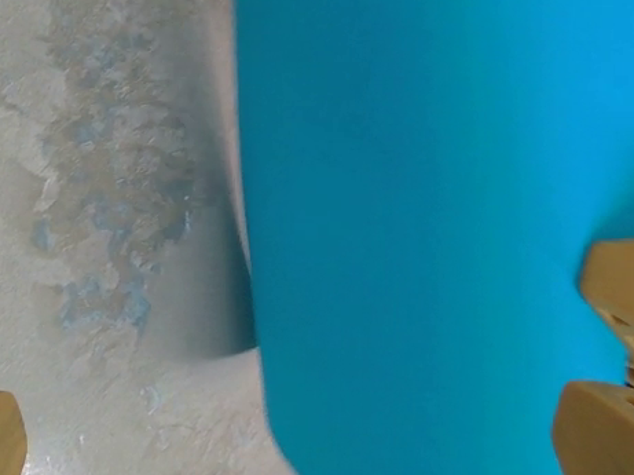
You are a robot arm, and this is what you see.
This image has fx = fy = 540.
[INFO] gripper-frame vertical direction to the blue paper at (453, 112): up
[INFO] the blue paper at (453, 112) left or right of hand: right
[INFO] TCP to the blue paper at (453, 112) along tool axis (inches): 3.0
